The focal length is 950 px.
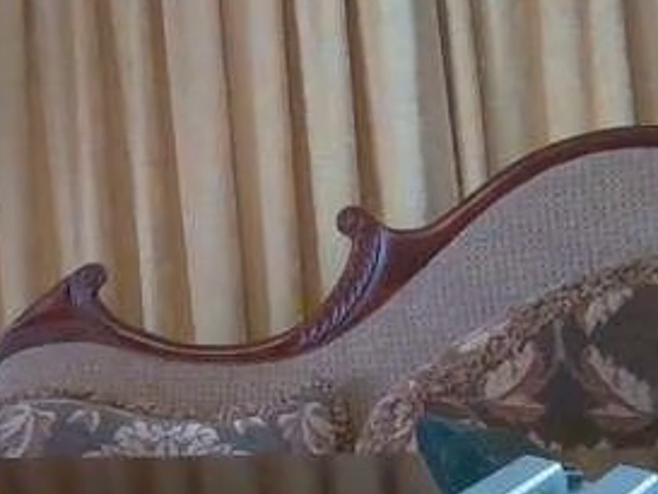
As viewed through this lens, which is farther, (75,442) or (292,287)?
(292,287)

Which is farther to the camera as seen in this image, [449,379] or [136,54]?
[136,54]

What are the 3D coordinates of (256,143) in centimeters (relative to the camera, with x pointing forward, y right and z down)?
(244.7, -18.9, -26.9)

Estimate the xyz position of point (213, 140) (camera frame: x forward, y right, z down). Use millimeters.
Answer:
(2448, -302, -277)

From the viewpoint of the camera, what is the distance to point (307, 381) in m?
1.872

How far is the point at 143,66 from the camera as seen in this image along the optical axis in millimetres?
2450

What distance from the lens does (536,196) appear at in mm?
1883

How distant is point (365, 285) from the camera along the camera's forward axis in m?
1.935

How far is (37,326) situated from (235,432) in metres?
0.530

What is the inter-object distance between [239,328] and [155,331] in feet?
0.739

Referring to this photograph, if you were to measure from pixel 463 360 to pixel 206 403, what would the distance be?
50.9 cm

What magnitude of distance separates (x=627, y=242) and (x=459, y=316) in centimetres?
32.2

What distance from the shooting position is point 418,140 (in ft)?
7.781

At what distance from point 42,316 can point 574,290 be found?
1.055 meters

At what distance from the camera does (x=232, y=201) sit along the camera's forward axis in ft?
8.054

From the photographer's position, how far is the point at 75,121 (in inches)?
97.27

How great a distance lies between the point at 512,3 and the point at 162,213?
1.022m

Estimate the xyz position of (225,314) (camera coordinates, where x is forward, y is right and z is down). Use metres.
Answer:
(2.469, -0.273, 0.176)

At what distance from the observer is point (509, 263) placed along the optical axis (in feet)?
6.065

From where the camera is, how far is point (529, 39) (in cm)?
244.2

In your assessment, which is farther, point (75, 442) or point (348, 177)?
point (348, 177)
